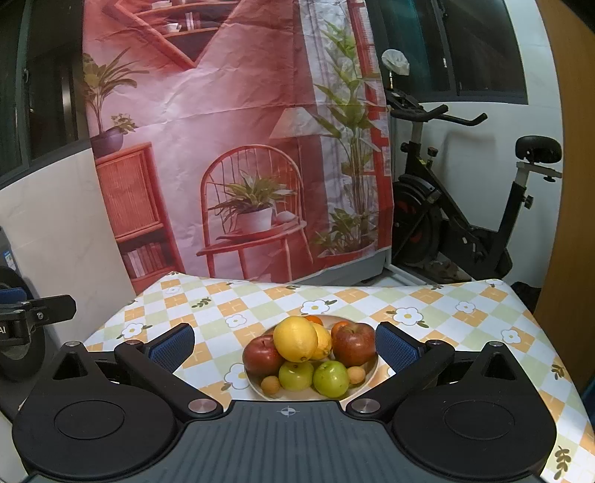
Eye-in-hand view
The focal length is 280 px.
the green apple at <294, 374> distance from lens: 13.0 inches
the larger lemon at <294, 334> width across: 2.1 inches
estimated depth of the larger lemon at <294, 334>: 13.0 inches
